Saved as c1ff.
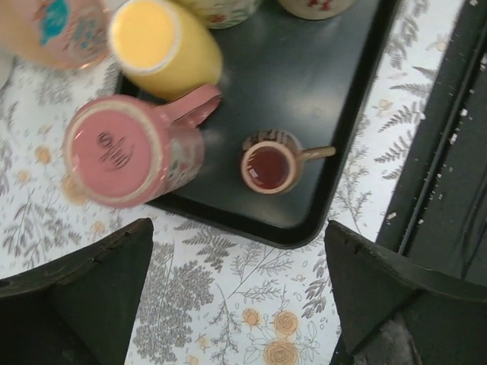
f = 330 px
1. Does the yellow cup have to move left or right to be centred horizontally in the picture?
Right.
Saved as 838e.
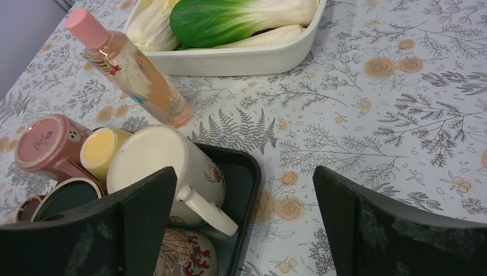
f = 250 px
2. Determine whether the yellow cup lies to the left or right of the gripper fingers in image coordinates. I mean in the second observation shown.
Left.
